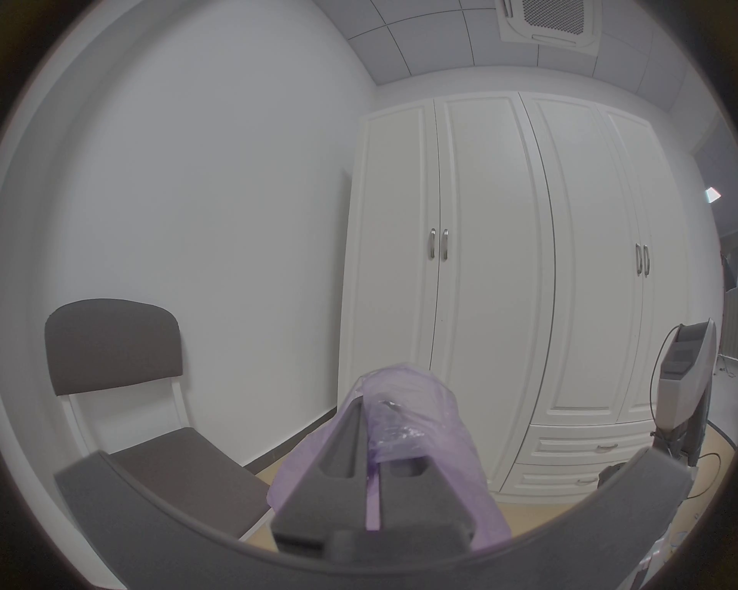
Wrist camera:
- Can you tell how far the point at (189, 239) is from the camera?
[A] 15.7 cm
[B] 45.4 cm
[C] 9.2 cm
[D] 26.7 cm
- B
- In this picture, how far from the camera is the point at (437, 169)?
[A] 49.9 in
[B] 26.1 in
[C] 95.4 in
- B
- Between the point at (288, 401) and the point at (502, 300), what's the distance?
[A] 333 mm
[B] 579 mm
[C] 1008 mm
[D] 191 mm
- C
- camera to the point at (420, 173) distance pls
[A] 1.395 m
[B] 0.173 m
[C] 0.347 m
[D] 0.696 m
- D
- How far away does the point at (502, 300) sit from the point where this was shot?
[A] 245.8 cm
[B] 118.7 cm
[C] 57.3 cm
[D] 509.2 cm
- C
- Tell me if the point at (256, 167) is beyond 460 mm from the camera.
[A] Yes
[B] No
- A
